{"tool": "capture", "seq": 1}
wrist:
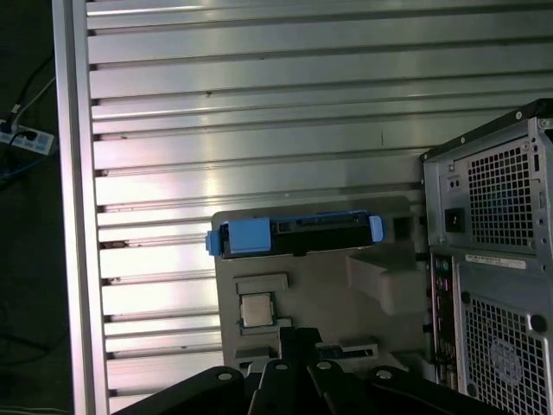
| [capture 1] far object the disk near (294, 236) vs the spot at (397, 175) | spot at (397, 175) |
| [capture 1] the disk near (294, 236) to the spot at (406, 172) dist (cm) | 22.0 |
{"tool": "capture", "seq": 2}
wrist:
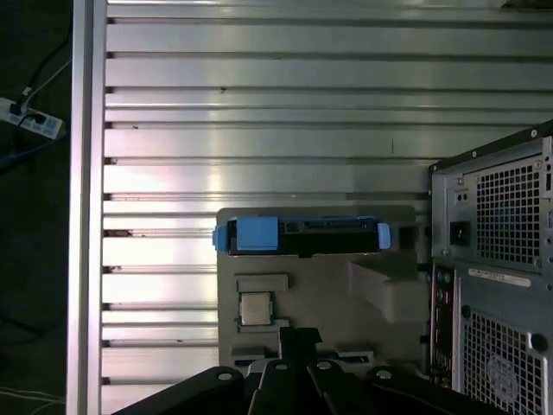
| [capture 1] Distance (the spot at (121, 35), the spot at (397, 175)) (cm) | 35.1 |
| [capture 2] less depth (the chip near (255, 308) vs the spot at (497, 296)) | spot at (497, 296) |
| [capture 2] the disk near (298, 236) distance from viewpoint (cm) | 22.3 |
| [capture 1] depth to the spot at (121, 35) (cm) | 38.6 |
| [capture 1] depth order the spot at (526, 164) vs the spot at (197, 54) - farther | spot at (197, 54) |
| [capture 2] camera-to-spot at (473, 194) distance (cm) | 32.2 |
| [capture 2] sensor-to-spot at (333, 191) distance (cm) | 38.3 |
